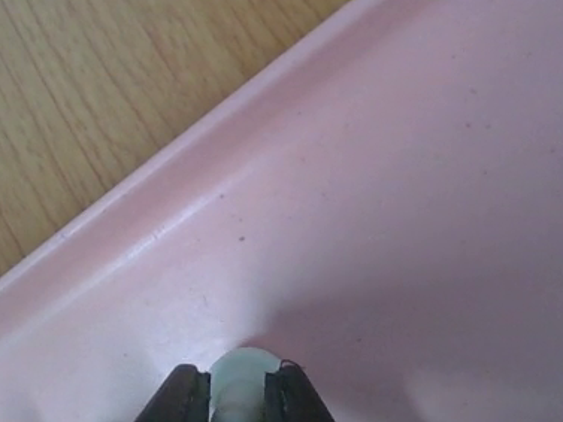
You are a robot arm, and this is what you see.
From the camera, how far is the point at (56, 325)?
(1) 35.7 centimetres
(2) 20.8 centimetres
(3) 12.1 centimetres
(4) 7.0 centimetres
(3)
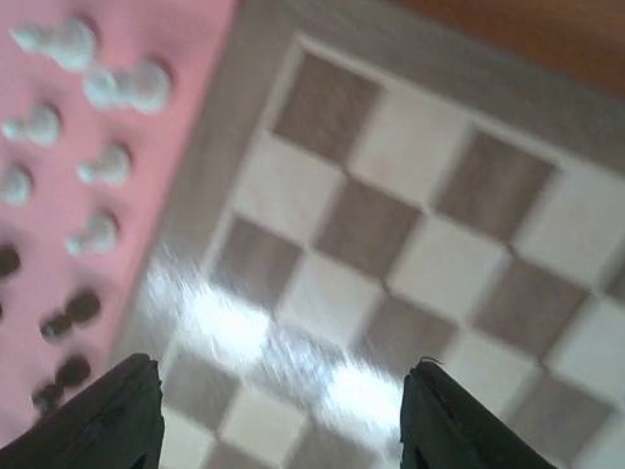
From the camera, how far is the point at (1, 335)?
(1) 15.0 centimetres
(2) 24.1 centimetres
(2)
